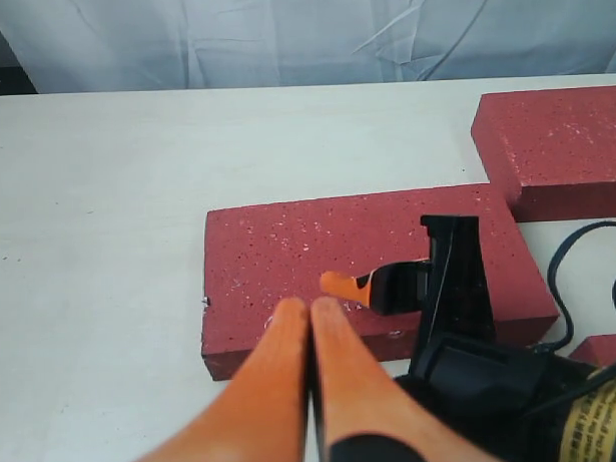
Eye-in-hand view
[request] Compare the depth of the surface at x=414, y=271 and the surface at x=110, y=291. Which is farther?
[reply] It's the surface at x=110, y=291.
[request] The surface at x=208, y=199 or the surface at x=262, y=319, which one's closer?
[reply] The surface at x=262, y=319, I think.
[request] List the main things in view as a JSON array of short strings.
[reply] ["dark red rectangular blocks", "white table", "orange gripper fingers", "black robotic hand with an orange tip", "black cable", "grey-blue sheet in the background"]
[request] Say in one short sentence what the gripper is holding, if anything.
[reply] The gripper doesn't appear to be holding anything.
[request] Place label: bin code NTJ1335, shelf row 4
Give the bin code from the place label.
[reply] NTJ1335
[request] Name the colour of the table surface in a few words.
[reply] White or off-white.
